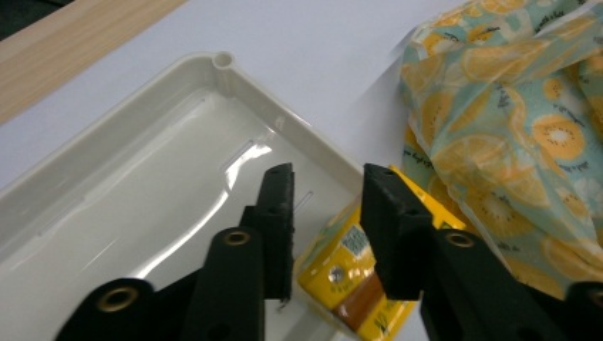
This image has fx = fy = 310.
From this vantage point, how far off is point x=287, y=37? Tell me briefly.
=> Around 293mm.
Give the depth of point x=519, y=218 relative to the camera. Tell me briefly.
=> Roughly 187mm.
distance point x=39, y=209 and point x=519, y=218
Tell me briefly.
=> The distance is about 314mm.
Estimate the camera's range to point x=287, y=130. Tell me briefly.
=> Somewhere near 240mm.
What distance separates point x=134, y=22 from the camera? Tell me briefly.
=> 308mm, roughly.
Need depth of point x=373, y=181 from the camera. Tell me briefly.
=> Point x=373, y=181 sits about 93mm away.
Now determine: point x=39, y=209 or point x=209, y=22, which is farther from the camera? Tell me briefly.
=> point x=209, y=22
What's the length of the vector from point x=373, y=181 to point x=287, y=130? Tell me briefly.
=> I get 154mm.
